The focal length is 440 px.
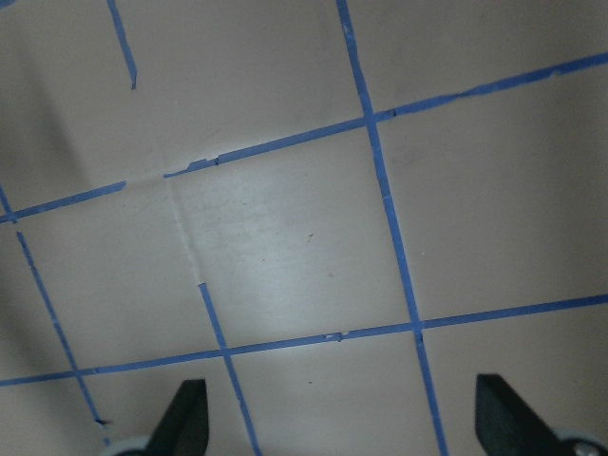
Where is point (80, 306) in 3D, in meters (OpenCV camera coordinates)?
(-0.309, 0.107, 0.604)

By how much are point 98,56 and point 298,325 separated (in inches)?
15.39

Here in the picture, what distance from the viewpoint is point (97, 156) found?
0.537 m

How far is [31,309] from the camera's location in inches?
24.55

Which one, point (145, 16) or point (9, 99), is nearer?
point (145, 16)

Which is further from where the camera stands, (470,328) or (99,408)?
(99,408)

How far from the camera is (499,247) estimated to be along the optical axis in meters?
0.468

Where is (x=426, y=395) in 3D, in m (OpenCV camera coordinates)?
(0.145, 0.202, 0.532)

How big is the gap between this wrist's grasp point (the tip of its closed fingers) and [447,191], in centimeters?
34.7

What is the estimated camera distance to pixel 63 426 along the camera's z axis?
674 mm

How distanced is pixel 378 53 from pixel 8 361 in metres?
0.679

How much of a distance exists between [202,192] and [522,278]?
0.369 metres

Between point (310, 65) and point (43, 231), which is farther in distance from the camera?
point (43, 231)

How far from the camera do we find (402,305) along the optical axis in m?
0.508

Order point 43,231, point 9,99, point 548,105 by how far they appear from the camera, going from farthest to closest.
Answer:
point 43,231 > point 9,99 > point 548,105

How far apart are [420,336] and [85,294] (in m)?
0.439

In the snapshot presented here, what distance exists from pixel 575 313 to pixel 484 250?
0.388 feet

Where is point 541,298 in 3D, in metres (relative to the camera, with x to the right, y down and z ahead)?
(0.252, 0.076, 0.473)

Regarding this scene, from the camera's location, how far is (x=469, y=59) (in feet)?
1.401

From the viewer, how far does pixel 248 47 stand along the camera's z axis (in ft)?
1.530

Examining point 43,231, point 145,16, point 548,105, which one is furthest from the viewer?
point 43,231

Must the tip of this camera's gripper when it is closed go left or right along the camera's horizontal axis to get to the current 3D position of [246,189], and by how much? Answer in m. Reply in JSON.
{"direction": "left", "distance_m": 0.080}

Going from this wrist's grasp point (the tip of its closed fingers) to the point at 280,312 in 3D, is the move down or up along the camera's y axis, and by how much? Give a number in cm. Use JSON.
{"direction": "down", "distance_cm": 4.6}

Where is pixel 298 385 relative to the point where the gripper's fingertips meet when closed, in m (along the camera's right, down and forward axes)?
(-0.021, 0.144, 0.405)

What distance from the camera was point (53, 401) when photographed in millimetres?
663

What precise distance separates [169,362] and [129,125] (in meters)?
0.313

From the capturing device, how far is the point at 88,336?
2.018 feet
